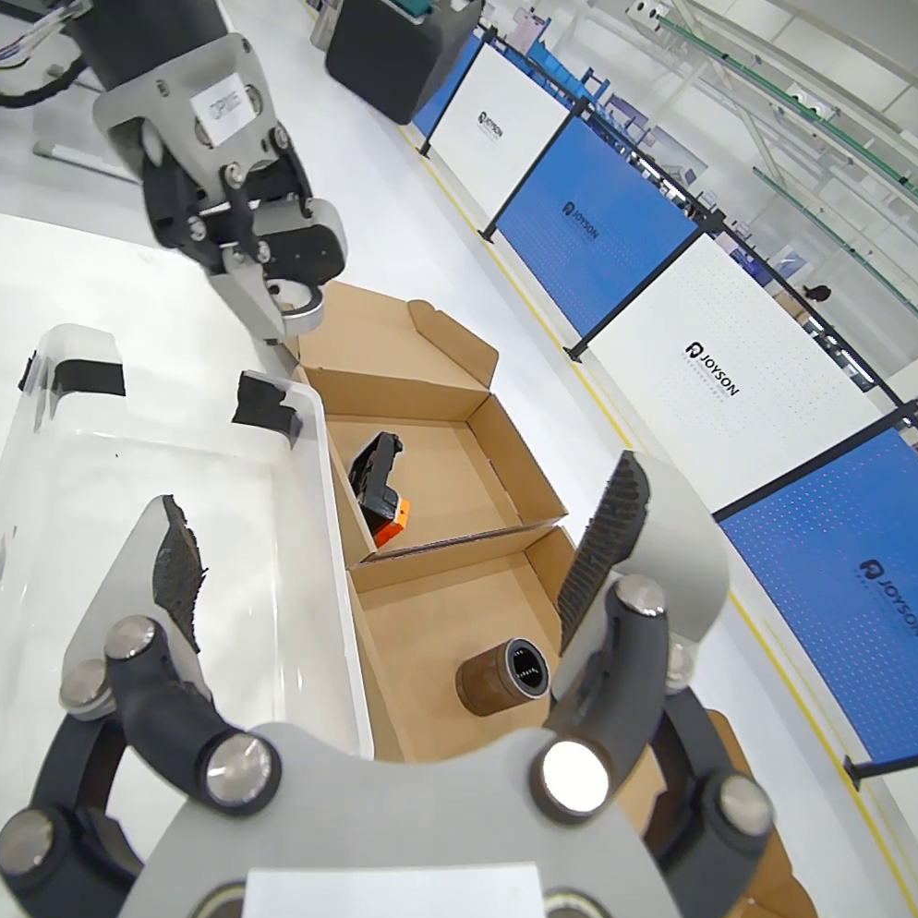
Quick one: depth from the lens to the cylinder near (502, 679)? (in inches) Around 14.4 in
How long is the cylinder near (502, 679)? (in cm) Around 8.3 cm
